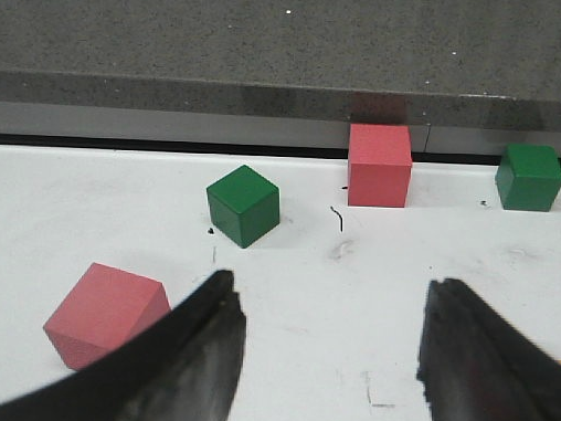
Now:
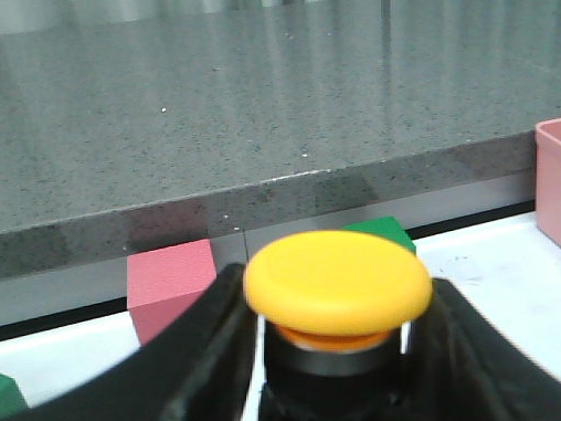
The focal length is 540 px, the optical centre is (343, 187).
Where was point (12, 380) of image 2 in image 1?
[276, 188]
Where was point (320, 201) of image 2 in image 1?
[498, 120]
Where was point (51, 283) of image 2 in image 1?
[294, 126]
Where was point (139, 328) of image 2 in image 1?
[353, 178]
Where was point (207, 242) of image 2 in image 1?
[406, 128]
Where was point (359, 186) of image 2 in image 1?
[534, 116]
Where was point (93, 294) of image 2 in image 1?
[316, 141]
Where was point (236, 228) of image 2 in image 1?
[428, 123]
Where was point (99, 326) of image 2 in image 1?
[317, 164]
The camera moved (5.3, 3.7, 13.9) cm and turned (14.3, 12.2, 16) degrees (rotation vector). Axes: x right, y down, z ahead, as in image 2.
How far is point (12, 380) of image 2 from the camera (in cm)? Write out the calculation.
In image 1: (276, 188)
Lens distortion: small
Without the rotation = (276, 188) rotated by (-14.3, -12.2, -16) degrees = (173, 366)
Parallax in x = 173 - 12 = 161 px
Pixels from centre = 173 - 343 = -170 px
Depth = (focal length * move right - pixels from centre * move ahead) / parallax = (540 * 5.3 - (-170) * 13.9) / 161 = (2862 - (-2363)) / 161 = 5225 / 161 = 32.5 cm
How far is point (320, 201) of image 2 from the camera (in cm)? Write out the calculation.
In image 1: (498, 120)
Lens distortion: small
Without the rotation = (498, 120) rotated by (-14.3, -12.2, -16) degrees = (374, 231)
Parallax in x = 374 - 320 = 54 px
Pixels from centre = 374 - 343 = 31 px
Depth = (focal length * move right - pixels from centre * move ahead) / parallax = (540 * 5.3 - 31 * 13.9) / 54 = (2862 - 430.9) / 54 = 2431.1 / 54 = 45.0 cm
